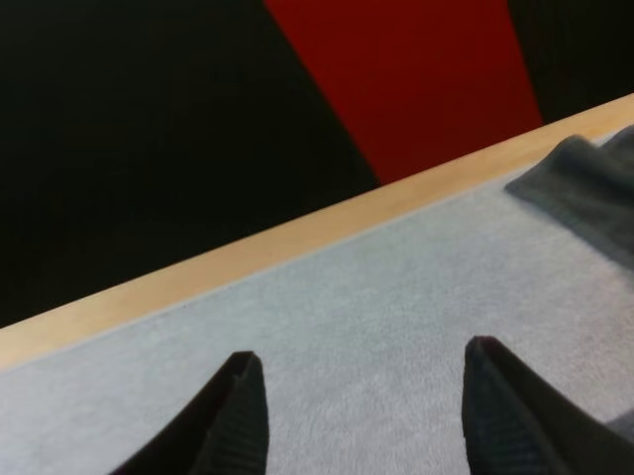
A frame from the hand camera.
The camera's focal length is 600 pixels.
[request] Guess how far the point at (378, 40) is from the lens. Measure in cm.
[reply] around 76.1 cm
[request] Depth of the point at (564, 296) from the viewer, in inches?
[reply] around 17.1 in
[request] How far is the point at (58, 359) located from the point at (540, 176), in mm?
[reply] around 408 mm
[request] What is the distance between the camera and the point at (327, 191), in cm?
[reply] around 88.0 cm
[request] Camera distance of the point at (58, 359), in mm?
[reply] around 445 mm
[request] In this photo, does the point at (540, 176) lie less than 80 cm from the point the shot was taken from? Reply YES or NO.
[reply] YES
